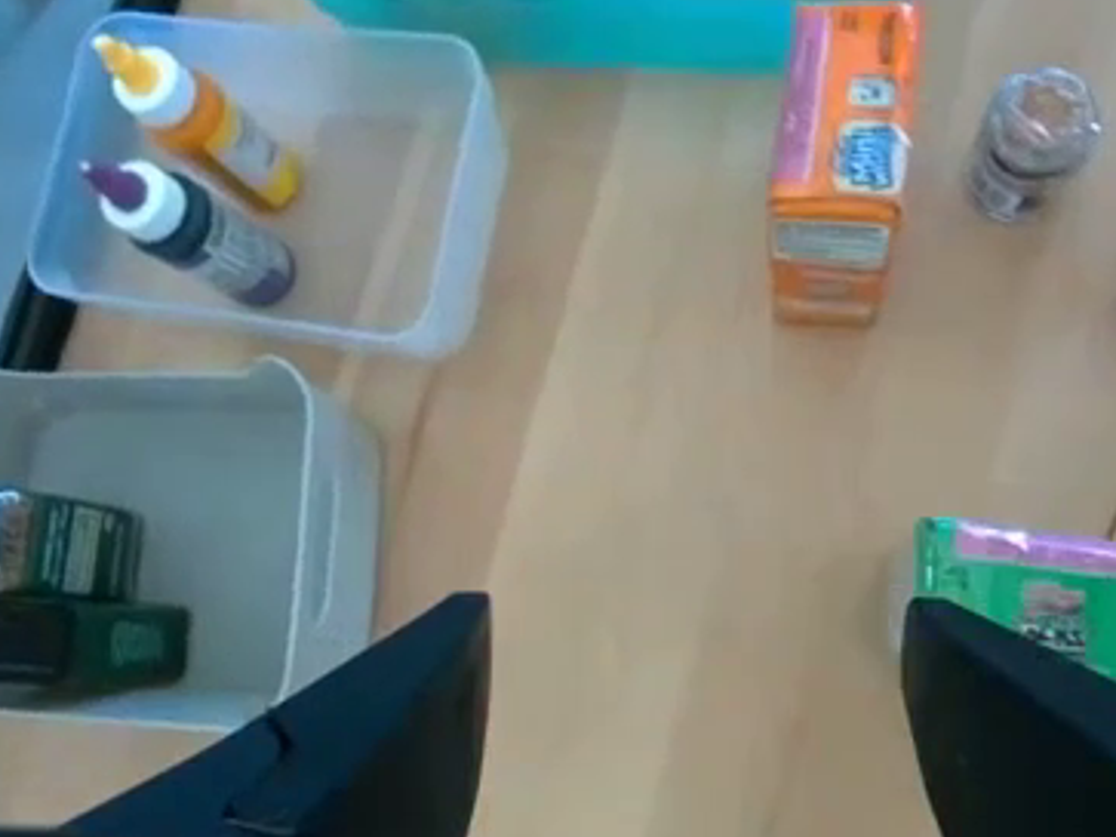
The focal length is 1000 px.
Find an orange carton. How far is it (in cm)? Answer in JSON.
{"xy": [856, 41], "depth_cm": 30.1}
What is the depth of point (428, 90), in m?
0.439
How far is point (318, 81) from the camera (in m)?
0.445
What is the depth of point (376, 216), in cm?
46.1
